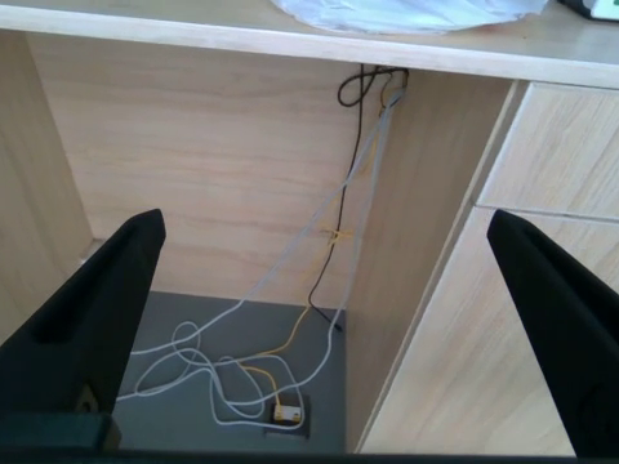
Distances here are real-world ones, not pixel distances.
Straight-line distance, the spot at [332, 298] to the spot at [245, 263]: 27 cm.
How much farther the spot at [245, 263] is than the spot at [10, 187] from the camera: 37 cm.
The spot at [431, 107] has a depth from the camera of 62 cm.
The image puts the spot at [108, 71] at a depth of 87 cm.
